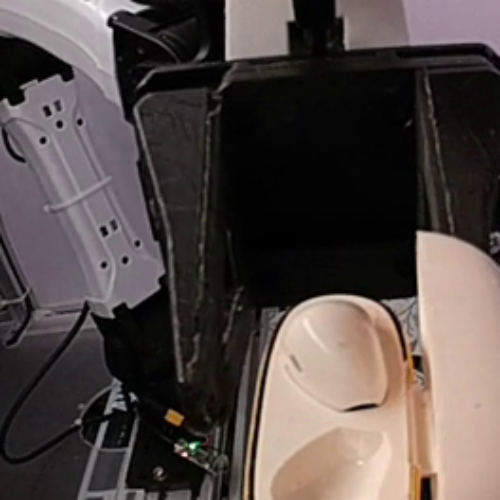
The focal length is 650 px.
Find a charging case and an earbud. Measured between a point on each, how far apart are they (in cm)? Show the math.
Charging case: pixel (349, 430), depth: about 8.0 cm
Earbud: pixel (332, 341), depth: about 8.7 cm
Offset across the image: about 1.1 cm
Depth offset = 8.7 - 8.0 = 0.7 cm
Distance = sqrt(offset across the image^2 + depth offset^2) = sqrt(1.1^2 + 0.7^2) = 1.3 cm
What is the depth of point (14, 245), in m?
0.750
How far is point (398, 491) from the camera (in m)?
0.074
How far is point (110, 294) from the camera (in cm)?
49.0
